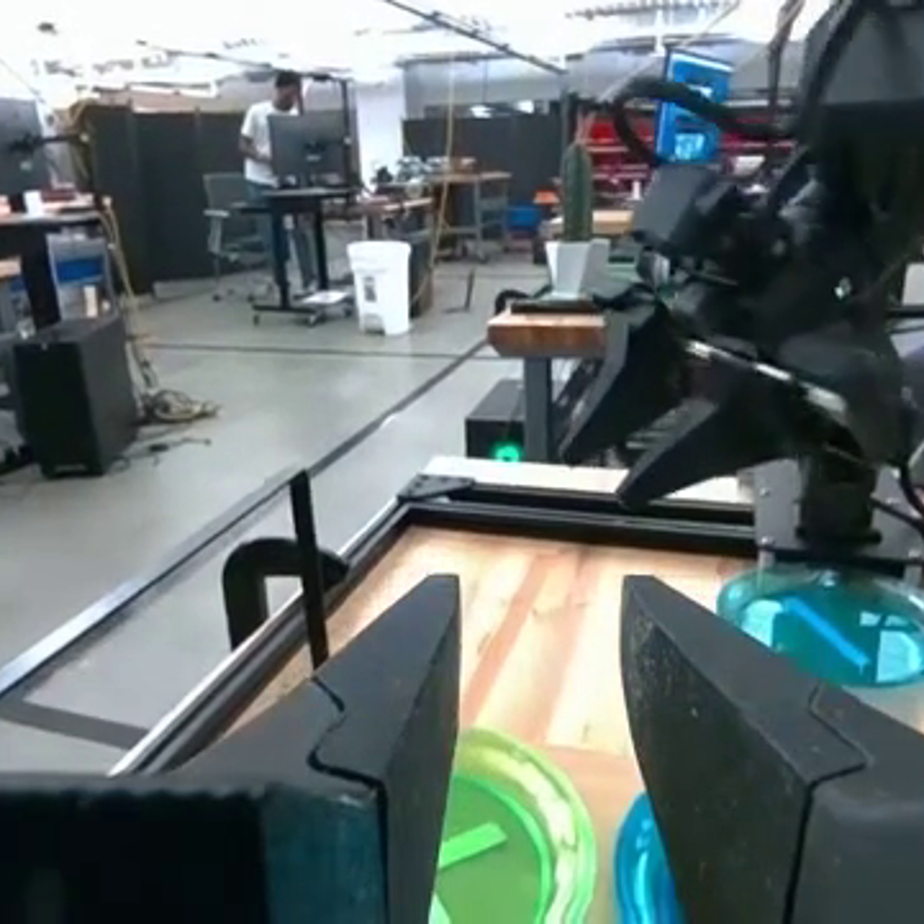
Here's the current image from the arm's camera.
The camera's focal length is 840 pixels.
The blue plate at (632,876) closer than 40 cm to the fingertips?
Yes.
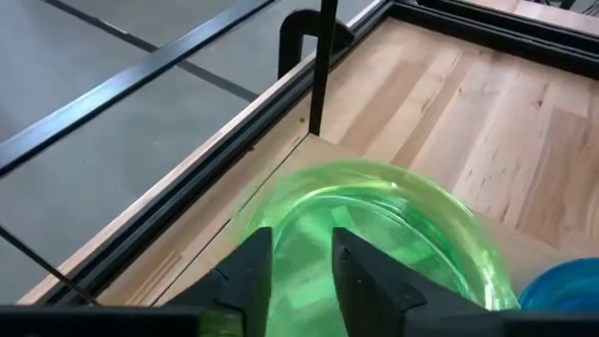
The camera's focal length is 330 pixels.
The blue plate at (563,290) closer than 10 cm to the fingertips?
No.
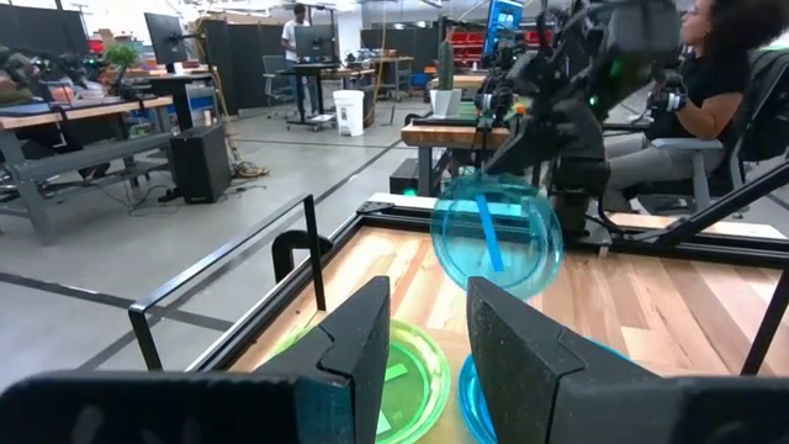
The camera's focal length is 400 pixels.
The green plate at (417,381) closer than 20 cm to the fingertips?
No.
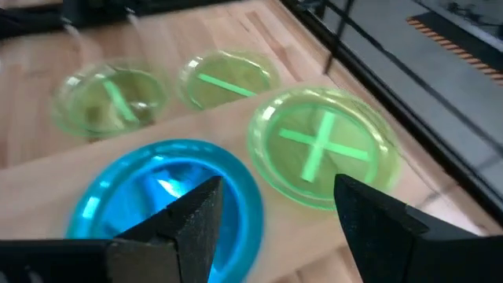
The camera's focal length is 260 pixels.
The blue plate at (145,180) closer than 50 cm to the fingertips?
Yes.
